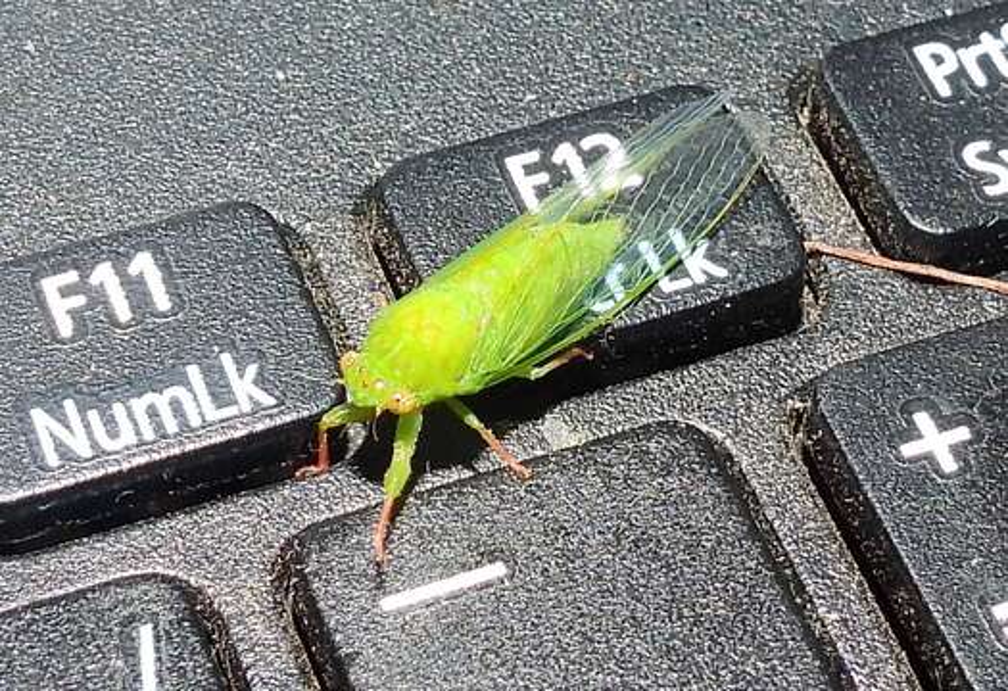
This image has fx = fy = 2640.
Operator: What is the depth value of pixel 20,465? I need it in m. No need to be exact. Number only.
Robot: 0.09
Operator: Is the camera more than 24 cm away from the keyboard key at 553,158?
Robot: no
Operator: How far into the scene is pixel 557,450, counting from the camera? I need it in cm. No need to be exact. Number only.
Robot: 9
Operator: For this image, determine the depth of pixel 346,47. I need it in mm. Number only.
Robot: 103
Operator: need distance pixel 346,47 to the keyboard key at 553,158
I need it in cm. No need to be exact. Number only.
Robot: 1
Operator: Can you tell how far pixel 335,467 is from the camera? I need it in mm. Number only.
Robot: 94
